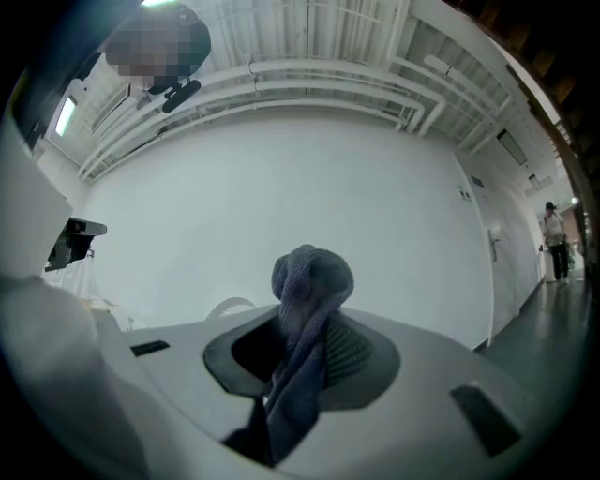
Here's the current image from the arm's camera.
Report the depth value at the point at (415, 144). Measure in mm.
1023 mm.
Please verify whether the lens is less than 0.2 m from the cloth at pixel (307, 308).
Yes.
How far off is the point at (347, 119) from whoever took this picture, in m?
1.08 m.
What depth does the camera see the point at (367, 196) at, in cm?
81 cm.
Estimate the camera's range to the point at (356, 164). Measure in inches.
35 in.
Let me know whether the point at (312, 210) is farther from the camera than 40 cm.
Yes.
